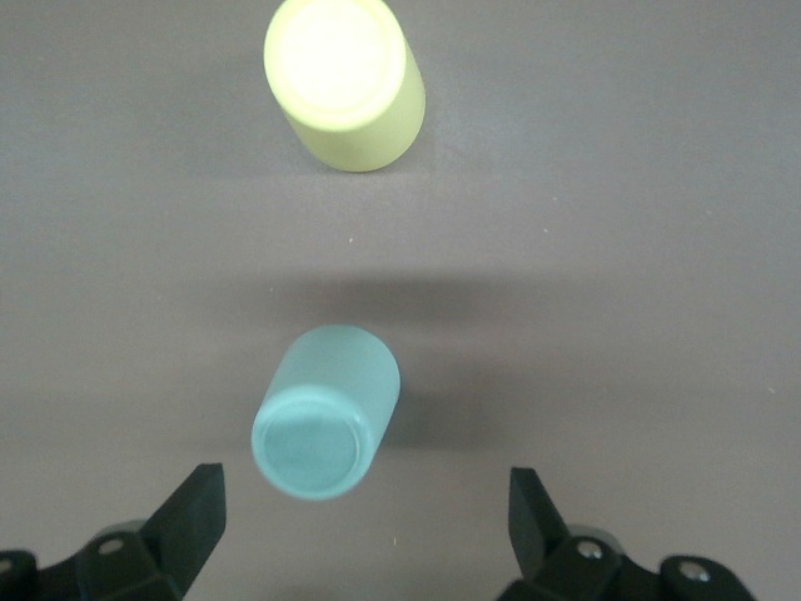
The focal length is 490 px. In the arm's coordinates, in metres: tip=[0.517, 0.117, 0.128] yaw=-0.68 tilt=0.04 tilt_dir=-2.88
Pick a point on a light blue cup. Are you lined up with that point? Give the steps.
Light blue cup: pixel (329, 403)
Where the gripper would land: (384, 398)
Gap right in the picture ≈ -0.022 m
Gap up in the picture ≈ 0.009 m
Picture right, in the arm's axes = (cos(yaw), sin(yaw)) = (cos(-0.68), sin(-0.68)) = (0.778, -0.629)
Picture up, in the arm's axes = (-sin(yaw), cos(yaw)) = (0.629, 0.778)
Move = gap right · picture right + gap up · picture up = -0.022 · (0.778, -0.629) + 0.009 · (0.629, 0.778) = (-0.011, 0.021) m
Target = tip + move = (0.517, 0.117) + (-0.011, 0.021) = (0.506, 0.138) m
Distance to move = √((-0.011)² + 0.021²) = 0.024 m
Lined up (within 0.02 m)? 0.024 ≥ 0.02, so no
